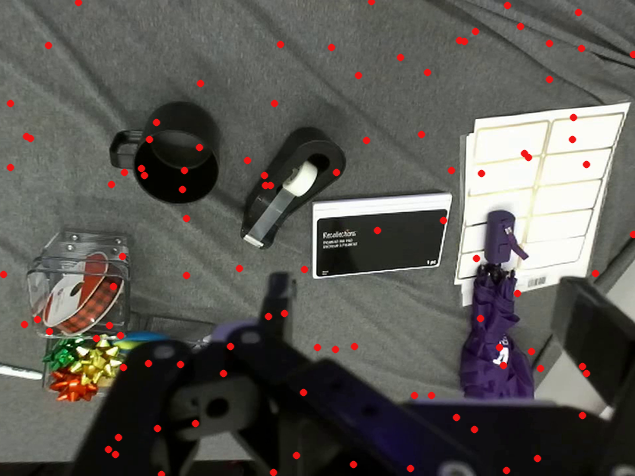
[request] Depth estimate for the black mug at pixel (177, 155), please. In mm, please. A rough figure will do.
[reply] 575 mm.
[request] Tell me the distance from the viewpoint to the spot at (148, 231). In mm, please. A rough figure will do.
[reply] 637 mm.
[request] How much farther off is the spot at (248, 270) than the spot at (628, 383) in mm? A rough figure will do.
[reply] 605 mm.
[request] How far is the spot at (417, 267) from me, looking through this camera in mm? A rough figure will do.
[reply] 744 mm.
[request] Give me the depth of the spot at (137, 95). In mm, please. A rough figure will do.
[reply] 542 mm.
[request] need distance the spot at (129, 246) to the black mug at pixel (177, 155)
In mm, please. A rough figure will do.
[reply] 152 mm.
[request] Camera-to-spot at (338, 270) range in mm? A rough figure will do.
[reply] 720 mm.
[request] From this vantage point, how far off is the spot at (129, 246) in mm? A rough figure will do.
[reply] 646 mm.
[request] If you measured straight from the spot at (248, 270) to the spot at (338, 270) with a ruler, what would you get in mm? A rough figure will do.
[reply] 131 mm.
